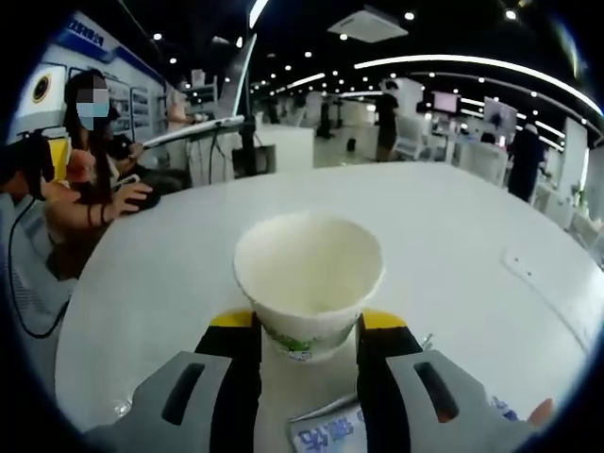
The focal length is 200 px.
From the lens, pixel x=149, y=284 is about 15.6 cm away.
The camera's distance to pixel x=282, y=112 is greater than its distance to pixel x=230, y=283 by 405.2 cm.
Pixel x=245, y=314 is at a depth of 9.5 cm.
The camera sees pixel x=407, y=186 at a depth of 41.3 cm.
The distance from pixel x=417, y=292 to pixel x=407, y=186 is 32.0 cm.
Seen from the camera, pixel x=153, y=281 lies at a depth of 16.1 cm.
